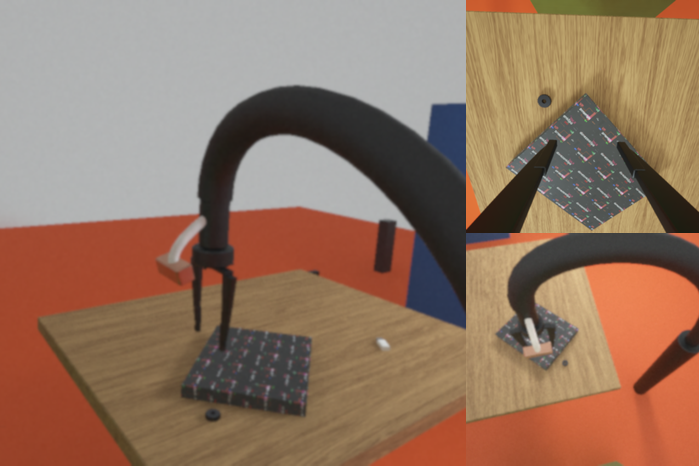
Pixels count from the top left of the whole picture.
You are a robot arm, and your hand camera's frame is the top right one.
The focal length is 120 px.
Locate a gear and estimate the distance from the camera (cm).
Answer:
(541, 101), 18.2 cm

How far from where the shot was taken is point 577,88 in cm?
18.5

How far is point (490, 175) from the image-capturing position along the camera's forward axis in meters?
0.226

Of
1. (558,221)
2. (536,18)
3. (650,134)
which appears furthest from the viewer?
(558,221)

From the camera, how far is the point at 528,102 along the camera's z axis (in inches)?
7.44

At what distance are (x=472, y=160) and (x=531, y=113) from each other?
148 mm

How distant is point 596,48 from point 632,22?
5.9 cm

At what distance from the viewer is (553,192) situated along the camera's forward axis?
0.707 feet

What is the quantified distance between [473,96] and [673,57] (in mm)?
311

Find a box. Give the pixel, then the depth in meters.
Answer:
(584, 165), 0.201 meters

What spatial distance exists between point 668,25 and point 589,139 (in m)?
0.198

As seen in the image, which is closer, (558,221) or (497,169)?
(497,169)

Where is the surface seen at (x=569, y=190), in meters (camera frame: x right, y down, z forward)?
(-0.023, 0.137, 0.216)

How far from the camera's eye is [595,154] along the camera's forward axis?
19.6 cm

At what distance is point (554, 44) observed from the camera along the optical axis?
16.7 centimetres

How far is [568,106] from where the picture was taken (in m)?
0.193

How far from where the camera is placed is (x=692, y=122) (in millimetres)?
209

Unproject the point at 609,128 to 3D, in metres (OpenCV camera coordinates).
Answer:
(0.042, 0.018, 0.183)

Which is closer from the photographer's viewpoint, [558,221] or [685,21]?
[685,21]
